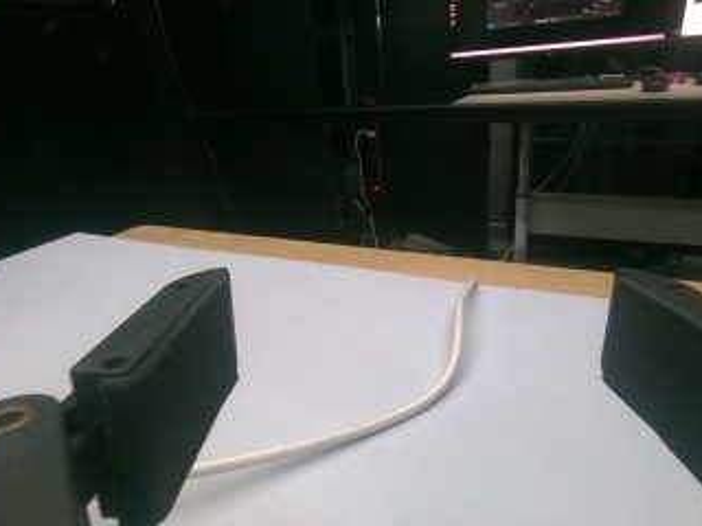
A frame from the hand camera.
How far from the camera would you say the spot at pixel (615, 213) is (feet)? Round it.
Answer:
5
How far away from the viewer does the spot at pixel (615, 207) sit (feet)? Round it.
Answer:
5
Identify the one closer to the camera: the spot at pixel (670, 292) or the spot at pixel (560, 130).
Answer:
spot at pixel (670, 292)
Give an estimate of the distance between the spot at pixel (615, 207) and the spot at pixel (393, 53). Answer in feet. Round it.
Answer:
4
How far is the spot at pixel (681, 158) from where the picture was taken (feet)? Round it.
Answer:
6
Measured from the camera, is the spot at pixel (393, 53) farther than the spot at pixel (281, 178)? (Y/N)
Answer:
Y
distance from the spot at pixel (281, 178) to the spot at pixel (681, 158) (feet)? Round it.
Answer:
5
What distance separates the spot at pixel (615, 213) from the spot at pixel (670, 292) (feet)? Round it.
Answer:
6
